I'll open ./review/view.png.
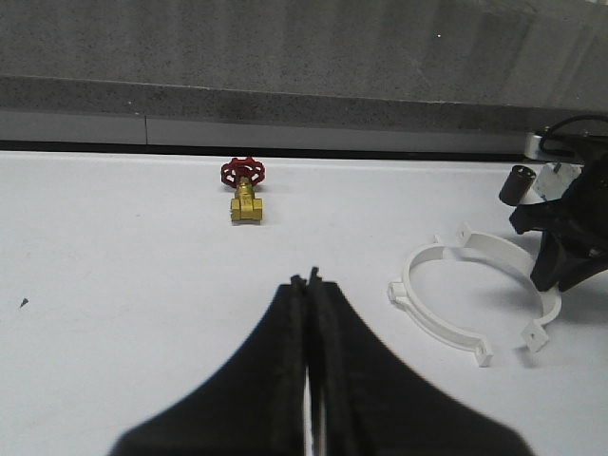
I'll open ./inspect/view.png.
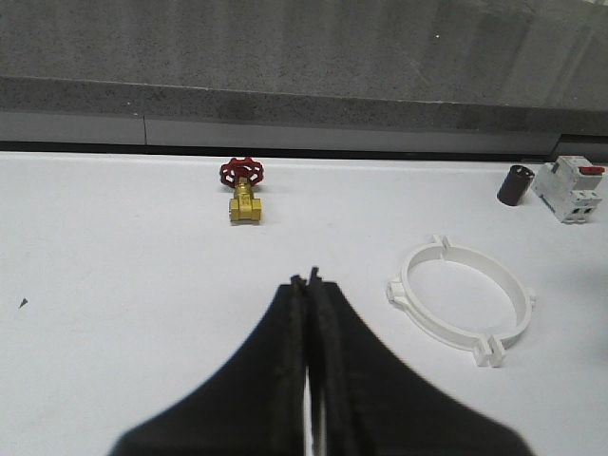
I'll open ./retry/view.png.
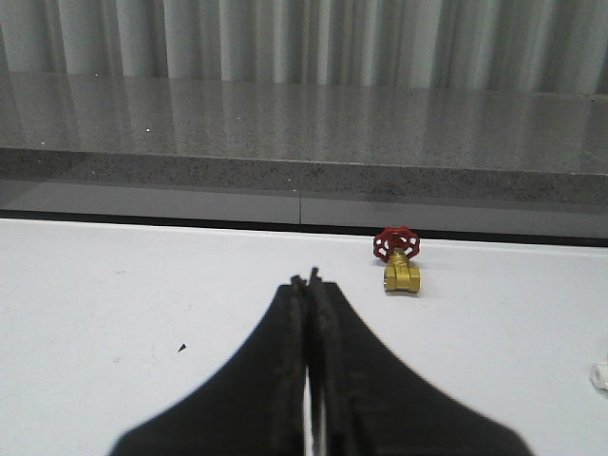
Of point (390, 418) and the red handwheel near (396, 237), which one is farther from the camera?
The red handwheel near (396, 237).
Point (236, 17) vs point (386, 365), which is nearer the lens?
Point (386, 365).
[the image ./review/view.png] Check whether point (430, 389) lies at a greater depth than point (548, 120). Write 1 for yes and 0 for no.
0
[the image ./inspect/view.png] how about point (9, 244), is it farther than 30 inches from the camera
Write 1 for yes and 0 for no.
0
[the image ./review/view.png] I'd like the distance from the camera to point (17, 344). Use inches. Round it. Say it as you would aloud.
Fifteen inches.
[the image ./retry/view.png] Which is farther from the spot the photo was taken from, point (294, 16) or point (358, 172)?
Point (294, 16).
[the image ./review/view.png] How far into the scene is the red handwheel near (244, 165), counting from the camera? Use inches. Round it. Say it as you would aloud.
Twenty-one inches.
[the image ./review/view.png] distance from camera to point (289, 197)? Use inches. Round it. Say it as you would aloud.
Twenty-two inches.
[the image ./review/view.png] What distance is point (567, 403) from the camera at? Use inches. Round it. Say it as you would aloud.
Sixteen inches.
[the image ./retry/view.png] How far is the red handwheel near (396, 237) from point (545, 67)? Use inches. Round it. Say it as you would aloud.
Thirty-two inches.
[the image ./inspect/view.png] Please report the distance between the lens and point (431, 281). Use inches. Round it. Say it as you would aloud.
Nineteen inches.
